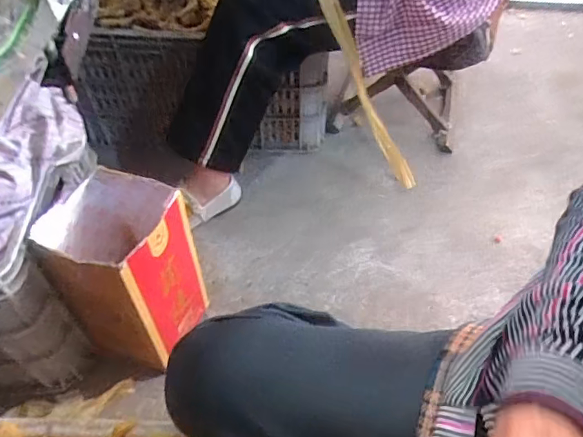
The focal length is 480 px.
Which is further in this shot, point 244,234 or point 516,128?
point 516,128

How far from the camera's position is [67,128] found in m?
0.607

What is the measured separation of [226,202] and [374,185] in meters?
0.311

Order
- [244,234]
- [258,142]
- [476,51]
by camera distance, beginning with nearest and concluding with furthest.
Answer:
[476,51] → [244,234] → [258,142]

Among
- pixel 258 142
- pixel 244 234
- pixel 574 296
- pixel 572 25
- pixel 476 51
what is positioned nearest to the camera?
pixel 574 296

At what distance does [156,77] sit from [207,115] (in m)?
0.126

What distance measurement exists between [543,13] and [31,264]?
48.52 inches

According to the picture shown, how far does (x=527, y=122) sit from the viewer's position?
1088mm

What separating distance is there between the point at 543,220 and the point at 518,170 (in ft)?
0.466

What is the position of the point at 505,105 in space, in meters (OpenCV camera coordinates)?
(0.508, -0.268, 1.110)

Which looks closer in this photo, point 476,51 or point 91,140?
point 476,51

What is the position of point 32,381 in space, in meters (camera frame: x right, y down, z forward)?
(-0.368, 0.234, 0.721)

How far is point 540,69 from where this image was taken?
3.760ft

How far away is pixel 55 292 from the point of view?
25.42 inches

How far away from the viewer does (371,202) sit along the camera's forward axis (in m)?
0.998

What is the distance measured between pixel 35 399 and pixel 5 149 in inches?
15.65

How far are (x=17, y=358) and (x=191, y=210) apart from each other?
0.358 m

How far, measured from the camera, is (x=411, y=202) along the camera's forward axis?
3.225ft

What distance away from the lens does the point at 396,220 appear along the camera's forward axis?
3.146 feet

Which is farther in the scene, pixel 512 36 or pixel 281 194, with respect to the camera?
pixel 512 36

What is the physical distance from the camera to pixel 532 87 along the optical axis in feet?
3.740

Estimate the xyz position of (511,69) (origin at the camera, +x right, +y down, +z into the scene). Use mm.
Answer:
(535, -363, 1137)

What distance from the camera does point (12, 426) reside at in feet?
1.387
